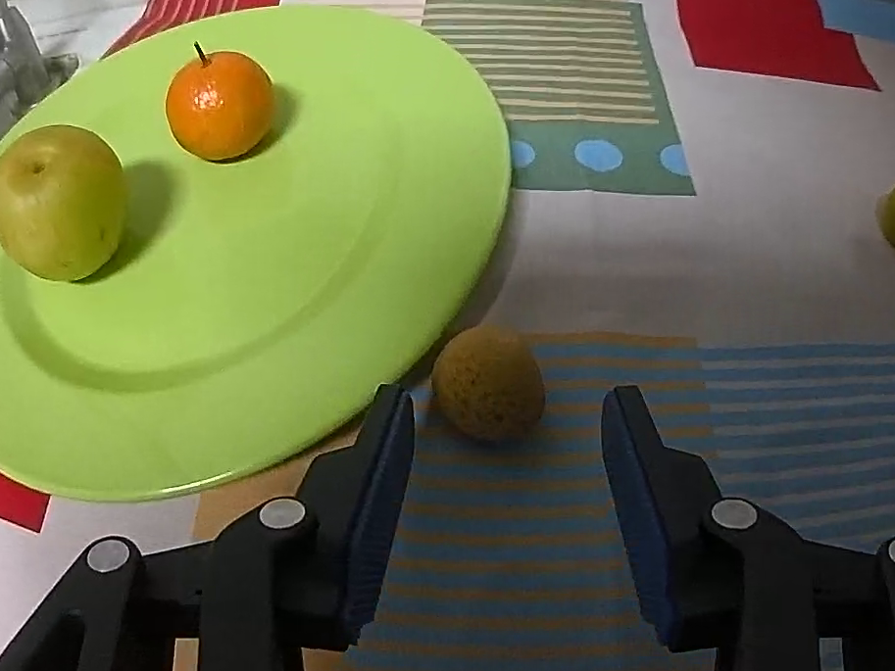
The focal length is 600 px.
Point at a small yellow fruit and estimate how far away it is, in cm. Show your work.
Location: (489, 389)
Edge pixels: (488, 325), (488, 441)
Apparent size = 441 - 325 = 116 px
Real size ≈ 2.7 cm
Depth = focal length · real size / apparent size = 600 · 2.7 / 116 = 14.0 cm
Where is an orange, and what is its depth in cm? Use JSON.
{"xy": [222, 93], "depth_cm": 18.2}
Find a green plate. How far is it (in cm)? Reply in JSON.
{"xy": [276, 283], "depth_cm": 16.7}
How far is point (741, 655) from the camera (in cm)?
5.2
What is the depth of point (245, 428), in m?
0.126
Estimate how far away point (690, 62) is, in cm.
25.7
